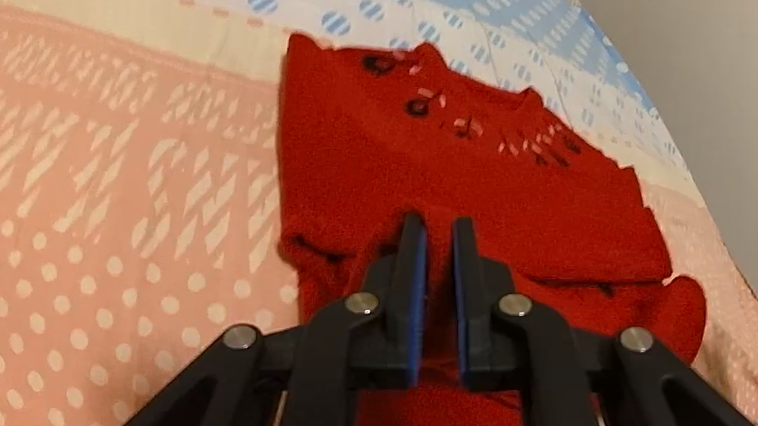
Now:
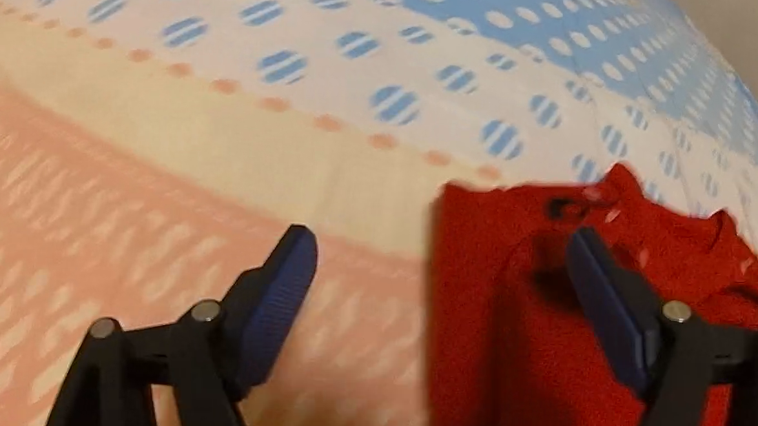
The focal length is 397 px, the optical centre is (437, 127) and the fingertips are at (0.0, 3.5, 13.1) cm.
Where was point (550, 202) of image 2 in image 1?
[365, 58]
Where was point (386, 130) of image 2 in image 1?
[257, 16]
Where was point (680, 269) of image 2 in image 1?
[479, 115]
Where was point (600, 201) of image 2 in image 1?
[404, 60]
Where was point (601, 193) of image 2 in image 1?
[405, 55]
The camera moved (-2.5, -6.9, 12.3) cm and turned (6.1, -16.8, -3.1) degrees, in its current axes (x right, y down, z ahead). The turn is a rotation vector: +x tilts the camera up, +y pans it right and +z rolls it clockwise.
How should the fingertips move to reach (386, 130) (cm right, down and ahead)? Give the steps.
Match in image 1: (257, 16)
Lens distortion: too large to triangulate
Depth by eye: about 22.9 cm
Right of the camera = (x - centre x) * depth / focal length = (386 - 437) * 22.9 / 397 = -2.9 cm
Down from the camera = (y - centre y) * depth / focal length = (130 - 127) * 22.9 / 397 = 0.2 cm
Offset = (right, down, depth) - fingertips = (-2.9, 0.2, 22.9) - (0.0, 3.5, 13.1) = (-2.9, -3.3, 9.8) cm
If I closed now, would that point be between the fingertips? no
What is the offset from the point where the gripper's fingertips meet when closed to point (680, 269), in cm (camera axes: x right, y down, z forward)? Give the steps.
Match in image 1: (479, 115)
Lens distortion: too large to triangulate
Depth by eye: about 22.2 cm
Right of the camera: about 16.7 cm
Down from the camera: about 9.7 cm
Offset = (right, down, depth) - fingertips = (16.7, 9.7, 22.2) - (0.0, 3.5, 13.1) = (16.7, 6.2, 9.1) cm
If I closed now, would that point be between the fingertips? no
